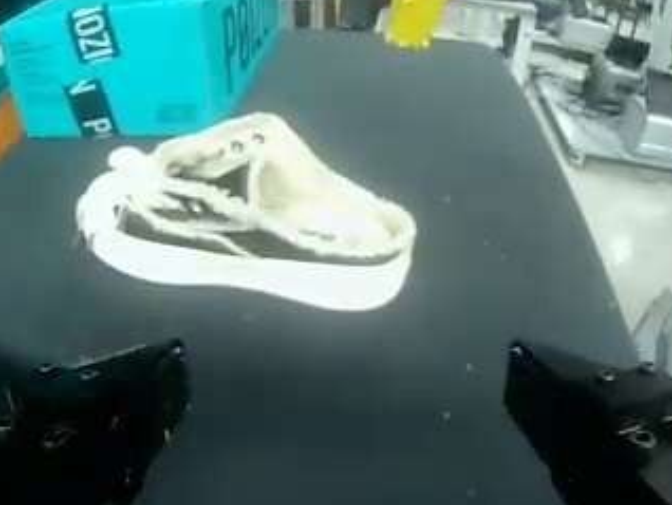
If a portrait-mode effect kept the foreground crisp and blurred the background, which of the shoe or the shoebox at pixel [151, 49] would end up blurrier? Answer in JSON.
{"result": "the shoebox"}
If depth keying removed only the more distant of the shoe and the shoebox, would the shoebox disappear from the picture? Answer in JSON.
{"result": "yes"}
